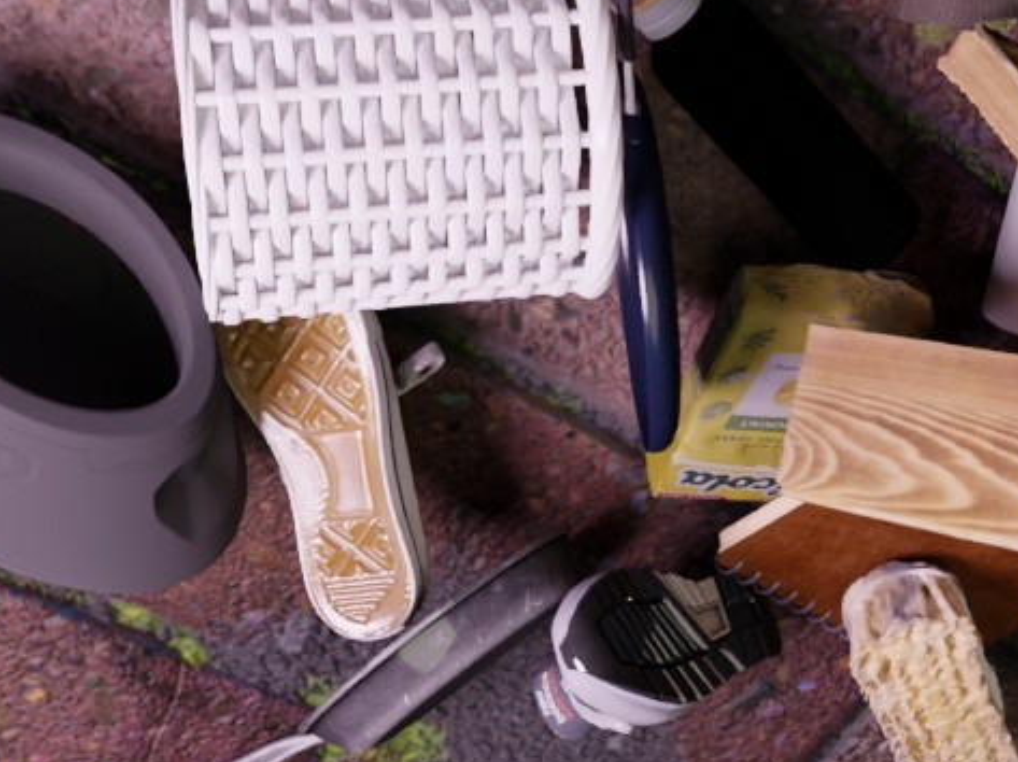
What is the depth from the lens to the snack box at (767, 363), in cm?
113.5
